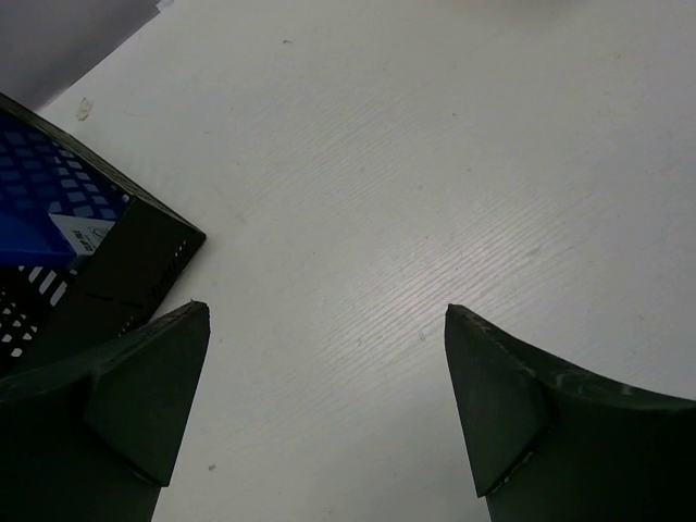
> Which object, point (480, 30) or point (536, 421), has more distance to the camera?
point (480, 30)
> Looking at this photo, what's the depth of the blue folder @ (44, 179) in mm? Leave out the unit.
419
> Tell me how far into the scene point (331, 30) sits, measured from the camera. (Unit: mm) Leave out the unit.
425
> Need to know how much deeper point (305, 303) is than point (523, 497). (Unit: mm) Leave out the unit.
272
